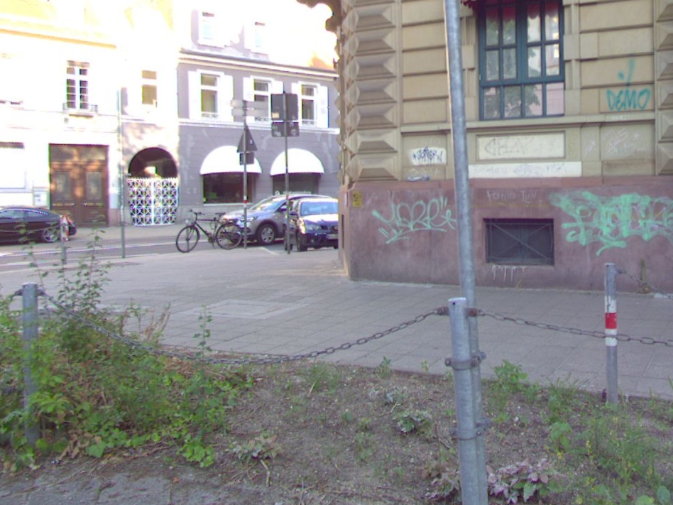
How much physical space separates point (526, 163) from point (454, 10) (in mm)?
5928

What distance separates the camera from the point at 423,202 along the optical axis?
889 centimetres

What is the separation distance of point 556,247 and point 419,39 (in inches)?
125

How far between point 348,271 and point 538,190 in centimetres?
303

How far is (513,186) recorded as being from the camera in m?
8.20

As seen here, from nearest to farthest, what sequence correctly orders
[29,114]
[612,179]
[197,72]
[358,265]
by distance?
[612,179]
[358,265]
[29,114]
[197,72]

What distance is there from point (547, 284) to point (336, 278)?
10.4ft

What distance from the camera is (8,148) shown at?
104 feet

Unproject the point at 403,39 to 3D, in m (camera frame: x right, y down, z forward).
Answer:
(0.87, -2.71, 9.08)

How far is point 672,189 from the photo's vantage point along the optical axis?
729 centimetres

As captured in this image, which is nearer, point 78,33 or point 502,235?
point 502,235

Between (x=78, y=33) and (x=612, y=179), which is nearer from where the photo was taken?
(x=612, y=179)

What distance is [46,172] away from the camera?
1283 inches

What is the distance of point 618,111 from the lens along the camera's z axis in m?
7.69

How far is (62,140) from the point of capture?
3287 centimetres

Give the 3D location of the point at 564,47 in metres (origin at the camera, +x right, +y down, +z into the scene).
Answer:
(2.68, -2.34, 7.94)

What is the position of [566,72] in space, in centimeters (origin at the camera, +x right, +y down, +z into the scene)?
(272, -207, 800)

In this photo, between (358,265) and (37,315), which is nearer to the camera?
(37,315)

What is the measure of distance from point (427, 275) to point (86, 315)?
3927 millimetres

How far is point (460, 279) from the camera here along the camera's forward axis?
8.69 meters

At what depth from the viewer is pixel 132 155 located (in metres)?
34.7

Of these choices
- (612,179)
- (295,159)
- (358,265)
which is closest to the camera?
(612,179)

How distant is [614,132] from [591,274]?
1619mm
